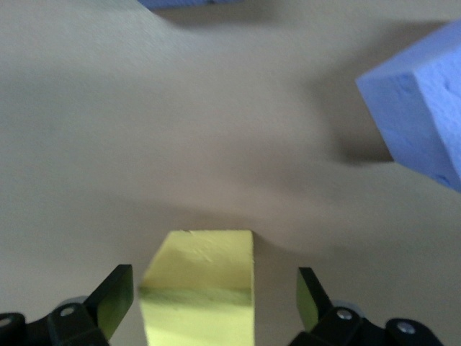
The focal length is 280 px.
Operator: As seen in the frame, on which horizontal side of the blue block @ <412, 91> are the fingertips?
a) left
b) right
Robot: a
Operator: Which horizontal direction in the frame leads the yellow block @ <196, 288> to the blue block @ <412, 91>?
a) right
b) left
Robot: a
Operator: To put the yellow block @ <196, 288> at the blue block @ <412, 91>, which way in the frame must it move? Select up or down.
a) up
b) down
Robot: a
